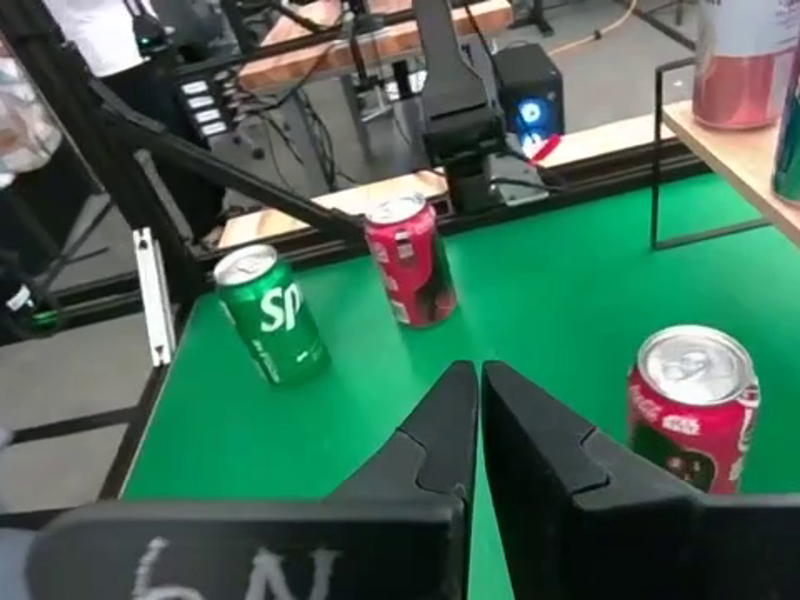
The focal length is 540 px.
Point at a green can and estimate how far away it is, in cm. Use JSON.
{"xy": [259, 290], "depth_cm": 43.6}
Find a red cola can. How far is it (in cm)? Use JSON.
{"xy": [692, 380], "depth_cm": 27.2}
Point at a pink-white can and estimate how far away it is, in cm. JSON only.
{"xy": [747, 27], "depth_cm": 34.4}
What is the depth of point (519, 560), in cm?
7.9
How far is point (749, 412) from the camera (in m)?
0.263
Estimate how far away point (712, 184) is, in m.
0.603
